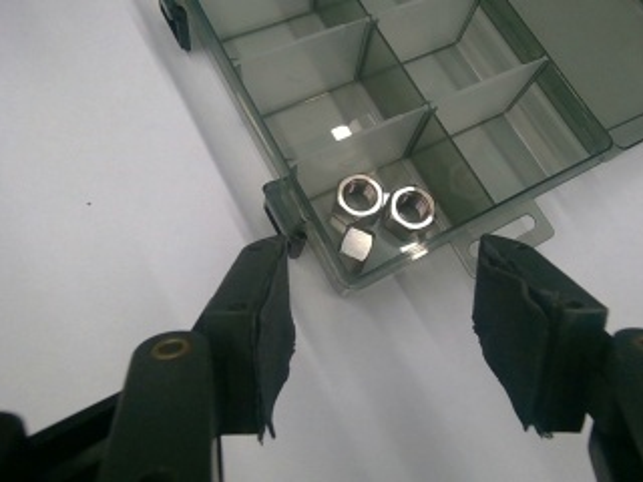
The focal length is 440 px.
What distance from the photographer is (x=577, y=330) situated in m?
0.067

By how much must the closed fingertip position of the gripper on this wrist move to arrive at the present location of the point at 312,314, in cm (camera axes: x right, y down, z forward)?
(-1.9, 2.5, 7.4)

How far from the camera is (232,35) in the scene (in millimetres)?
222

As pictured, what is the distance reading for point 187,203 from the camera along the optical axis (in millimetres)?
196

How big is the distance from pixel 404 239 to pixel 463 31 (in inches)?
4.74

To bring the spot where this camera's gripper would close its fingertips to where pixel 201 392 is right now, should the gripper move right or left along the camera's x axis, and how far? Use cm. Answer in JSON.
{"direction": "left", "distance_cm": 3.1}

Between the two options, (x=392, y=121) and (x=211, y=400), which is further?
(x=392, y=121)

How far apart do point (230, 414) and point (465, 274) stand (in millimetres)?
148

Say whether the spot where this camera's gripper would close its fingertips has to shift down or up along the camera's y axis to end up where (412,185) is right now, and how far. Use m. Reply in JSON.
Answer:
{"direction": "up", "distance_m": 0.031}

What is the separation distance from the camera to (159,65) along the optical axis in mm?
216

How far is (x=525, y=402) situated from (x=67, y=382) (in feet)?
0.538

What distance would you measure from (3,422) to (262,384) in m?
0.035

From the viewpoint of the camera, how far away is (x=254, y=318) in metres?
0.072

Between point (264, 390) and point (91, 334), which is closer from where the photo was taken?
point (264, 390)

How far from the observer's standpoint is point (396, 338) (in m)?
0.186

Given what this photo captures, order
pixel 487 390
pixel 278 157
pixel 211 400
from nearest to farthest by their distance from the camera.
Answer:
pixel 211 400 < pixel 278 157 < pixel 487 390

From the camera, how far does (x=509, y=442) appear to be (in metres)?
0.176

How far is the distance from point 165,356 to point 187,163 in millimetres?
150

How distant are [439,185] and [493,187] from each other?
0.036 meters

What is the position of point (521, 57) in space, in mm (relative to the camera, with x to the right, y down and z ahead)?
(95, -87, 201)

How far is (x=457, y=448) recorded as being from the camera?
0.174 m

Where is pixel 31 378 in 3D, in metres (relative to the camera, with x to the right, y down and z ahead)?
(-0.109, 0.052, 0.169)

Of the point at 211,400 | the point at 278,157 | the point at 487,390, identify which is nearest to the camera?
the point at 211,400

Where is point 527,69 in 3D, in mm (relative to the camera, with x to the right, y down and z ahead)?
(91, -76, 186)

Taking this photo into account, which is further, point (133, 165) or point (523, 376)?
point (133, 165)

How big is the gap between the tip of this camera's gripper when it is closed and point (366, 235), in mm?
64

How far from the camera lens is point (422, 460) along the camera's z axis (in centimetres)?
17.2
